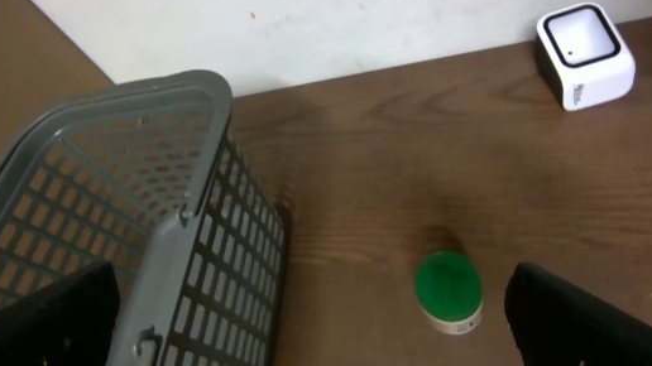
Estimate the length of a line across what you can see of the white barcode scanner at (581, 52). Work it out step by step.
Physical size ≈ 13.7 cm
Edge pixels: (566, 7), (598, 103)
Size in the image = √((598 − 566)² + (103 − 7)²) = 101 px
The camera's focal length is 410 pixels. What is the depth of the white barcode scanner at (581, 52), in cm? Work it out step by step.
Depth = focal length × physical size ÷ size in the image = 410 × 13.7 ÷ 101 = 55.6 cm
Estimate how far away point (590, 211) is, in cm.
48.1
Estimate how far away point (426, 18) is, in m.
0.65
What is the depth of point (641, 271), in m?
0.43
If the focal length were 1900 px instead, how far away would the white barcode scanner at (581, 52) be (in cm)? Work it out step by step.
Depth = focal length × physical size ÷ size in the image = 1900 × 13.7 ÷ 101 = 257.7 cm
